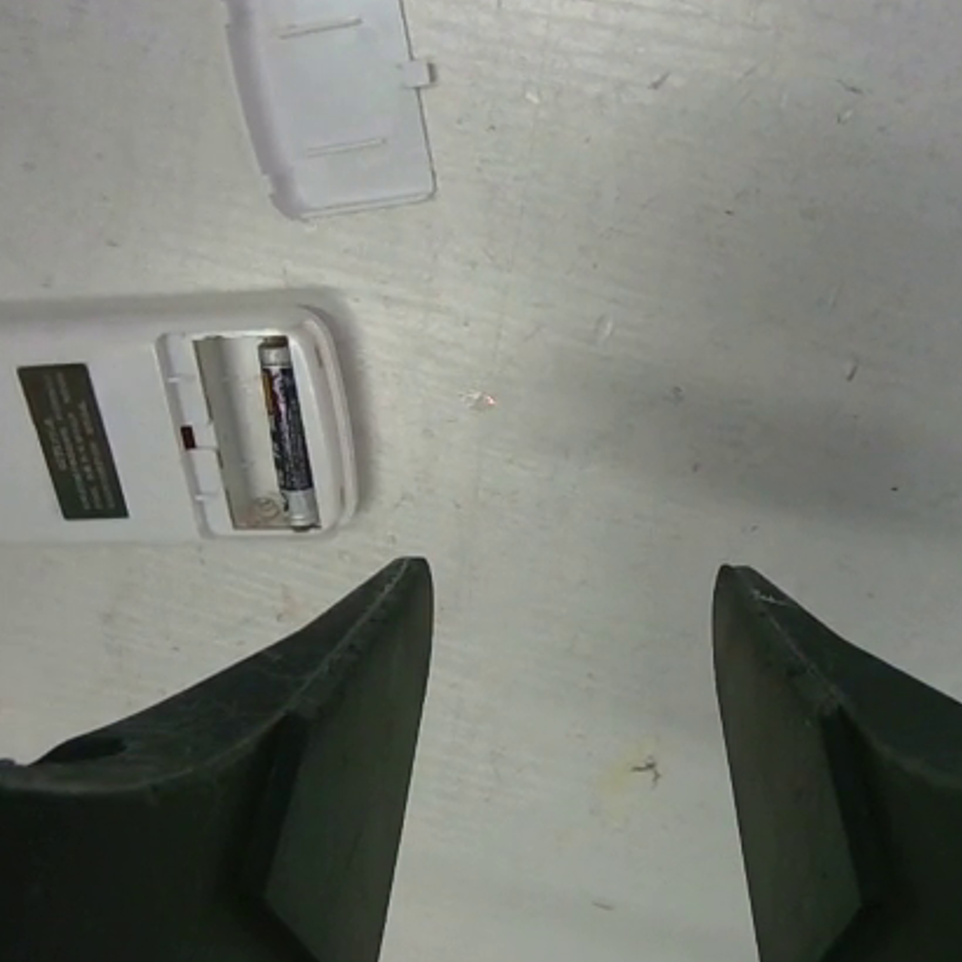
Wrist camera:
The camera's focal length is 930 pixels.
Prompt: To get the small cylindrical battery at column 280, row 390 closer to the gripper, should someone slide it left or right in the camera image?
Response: Right.

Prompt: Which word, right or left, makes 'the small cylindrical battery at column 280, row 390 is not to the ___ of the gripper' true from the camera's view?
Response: Right.

